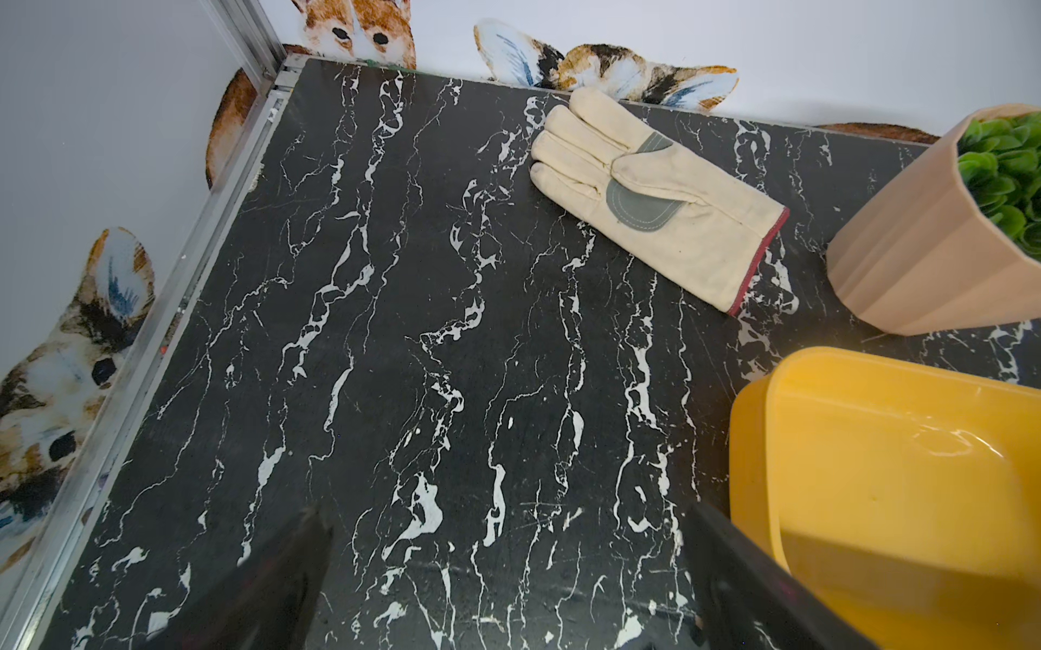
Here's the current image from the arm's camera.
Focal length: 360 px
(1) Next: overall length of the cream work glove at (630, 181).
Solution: 24.0 centimetres
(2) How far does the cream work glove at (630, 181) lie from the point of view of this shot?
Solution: 34.9 centimetres
